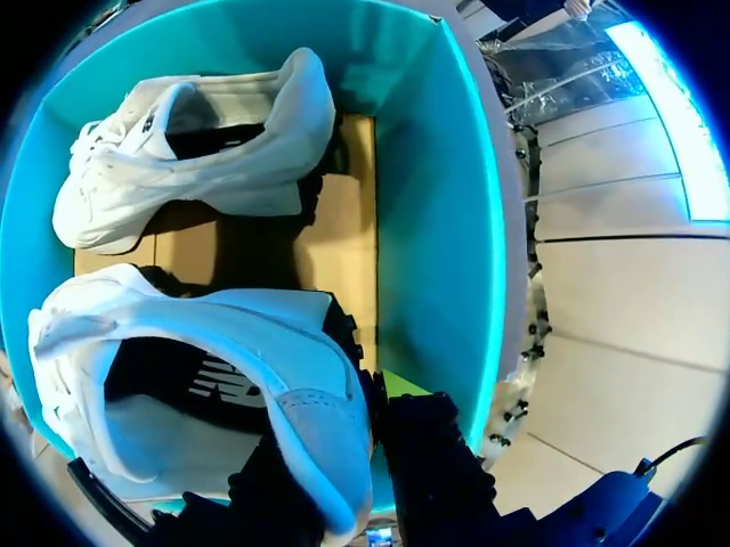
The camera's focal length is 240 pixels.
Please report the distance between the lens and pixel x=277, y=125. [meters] 0.093 m
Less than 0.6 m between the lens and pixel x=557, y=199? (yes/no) No
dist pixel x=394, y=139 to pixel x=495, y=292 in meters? 0.150 m
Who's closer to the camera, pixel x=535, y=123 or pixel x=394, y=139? Pixel x=394, y=139
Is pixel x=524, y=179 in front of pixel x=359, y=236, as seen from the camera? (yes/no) No
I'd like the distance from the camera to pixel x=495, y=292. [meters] 0.091 m
